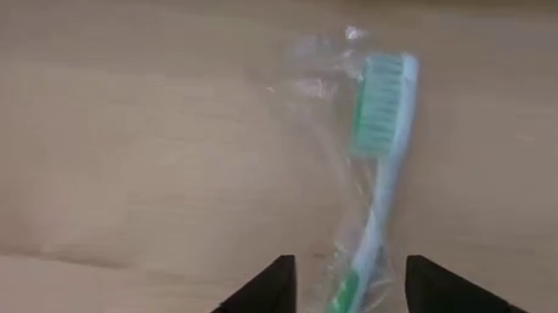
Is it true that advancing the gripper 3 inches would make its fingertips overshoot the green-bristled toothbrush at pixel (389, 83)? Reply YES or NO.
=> YES
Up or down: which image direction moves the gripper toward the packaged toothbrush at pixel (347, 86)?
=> up
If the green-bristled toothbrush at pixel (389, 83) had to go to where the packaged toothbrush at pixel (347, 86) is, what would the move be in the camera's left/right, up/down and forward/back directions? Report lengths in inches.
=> left: 0.5 inches; down: 0.0 inches; forward: 0.1 inches
